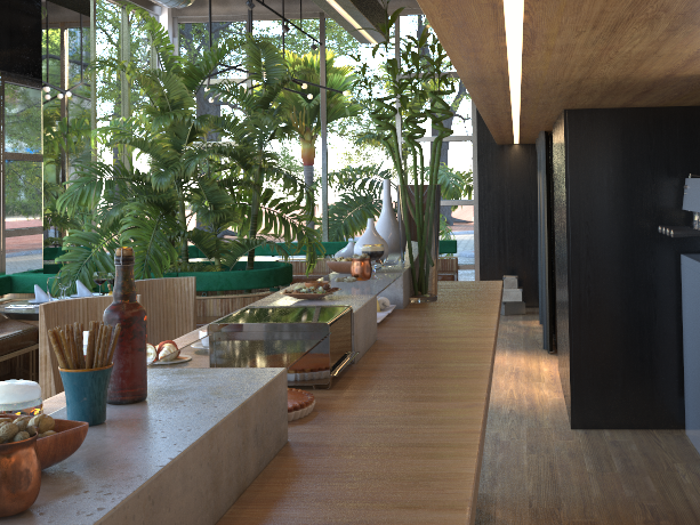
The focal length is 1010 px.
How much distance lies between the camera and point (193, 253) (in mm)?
12901

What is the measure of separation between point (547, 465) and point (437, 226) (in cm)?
191

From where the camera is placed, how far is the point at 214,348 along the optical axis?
8.03ft

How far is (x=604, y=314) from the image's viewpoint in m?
6.37

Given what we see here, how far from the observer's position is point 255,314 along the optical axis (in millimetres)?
2893

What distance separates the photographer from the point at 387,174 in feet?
42.4

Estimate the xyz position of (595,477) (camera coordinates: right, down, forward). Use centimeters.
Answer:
(130, 113, 544)

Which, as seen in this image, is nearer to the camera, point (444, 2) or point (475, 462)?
point (475, 462)

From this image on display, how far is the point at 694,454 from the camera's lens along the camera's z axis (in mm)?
5787

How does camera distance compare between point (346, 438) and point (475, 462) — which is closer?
point (475, 462)

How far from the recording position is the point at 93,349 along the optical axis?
1.75m

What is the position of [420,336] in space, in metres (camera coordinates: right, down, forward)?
(0.25, 0.25, 3.54)

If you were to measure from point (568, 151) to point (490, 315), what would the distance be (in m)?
2.62

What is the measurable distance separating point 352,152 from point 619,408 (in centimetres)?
715

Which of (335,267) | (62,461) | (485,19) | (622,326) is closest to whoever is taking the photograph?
(62,461)

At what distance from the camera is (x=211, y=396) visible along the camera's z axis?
1902 millimetres

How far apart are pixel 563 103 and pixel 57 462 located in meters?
4.82

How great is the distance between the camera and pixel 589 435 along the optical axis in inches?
248

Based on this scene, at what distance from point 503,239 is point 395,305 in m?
8.42

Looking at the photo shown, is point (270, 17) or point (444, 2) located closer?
point (444, 2)

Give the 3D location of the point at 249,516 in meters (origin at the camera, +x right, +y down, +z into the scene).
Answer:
(-0.16, 0.40, 1.70)

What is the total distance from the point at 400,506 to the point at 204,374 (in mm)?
573

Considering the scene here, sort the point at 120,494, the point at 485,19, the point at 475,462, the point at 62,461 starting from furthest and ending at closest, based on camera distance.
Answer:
the point at 485,19, the point at 475,462, the point at 62,461, the point at 120,494
